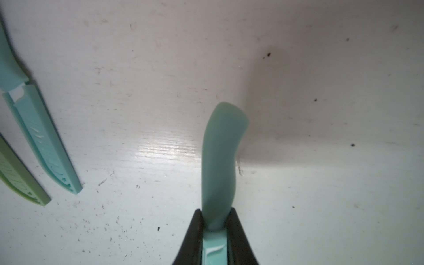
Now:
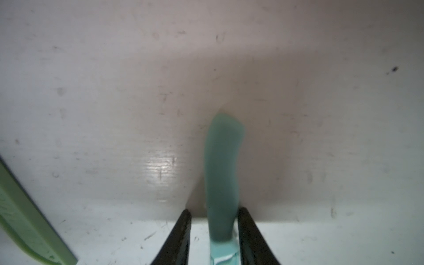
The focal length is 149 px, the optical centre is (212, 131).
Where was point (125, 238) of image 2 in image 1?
[83, 183]
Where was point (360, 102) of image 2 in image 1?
[247, 81]
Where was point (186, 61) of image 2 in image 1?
[110, 43]
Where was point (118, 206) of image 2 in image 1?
[75, 156]
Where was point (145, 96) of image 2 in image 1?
[83, 69]
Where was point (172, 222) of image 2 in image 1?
[117, 172]
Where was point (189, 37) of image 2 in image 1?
[109, 24]
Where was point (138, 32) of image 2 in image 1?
[71, 19]
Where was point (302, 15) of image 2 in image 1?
[191, 9]
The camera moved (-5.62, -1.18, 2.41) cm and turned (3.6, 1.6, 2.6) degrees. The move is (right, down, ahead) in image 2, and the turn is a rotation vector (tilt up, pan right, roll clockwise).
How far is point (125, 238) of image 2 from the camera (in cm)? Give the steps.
In image 1: (83, 183)
Lens distortion: small, but non-square pixels can throw off triangulation
Estimated depth ≈ 10.1 cm
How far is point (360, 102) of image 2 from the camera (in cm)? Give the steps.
In image 1: (247, 81)
Lens distortion: small
Without the rotation = (247, 81) rotated by (-3.6, -1.6, -2.6) degrees = (240, 90)
Disparity in x = 240 - 360 = -120 px
Pixels from centre = 240 - 212 = 28 px
Depth = (focal length * move right - pixels from centre * move ahead) / disparity = (149 * (-5.62) - 28 * 2.41) / (-120) = (-837.38 - 67.48) / (-120) = -904.86 / (-120) = 7.5 cm
